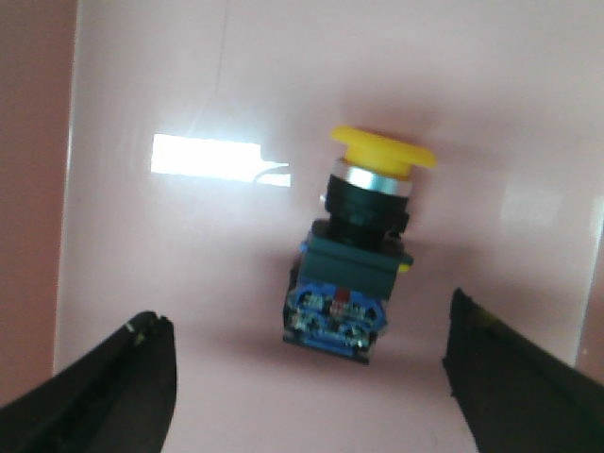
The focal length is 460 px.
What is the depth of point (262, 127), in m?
0.19
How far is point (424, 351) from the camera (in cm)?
19.6
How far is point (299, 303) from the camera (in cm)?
16.2
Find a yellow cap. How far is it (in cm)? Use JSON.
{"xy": [380, 155], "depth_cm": 15.4}
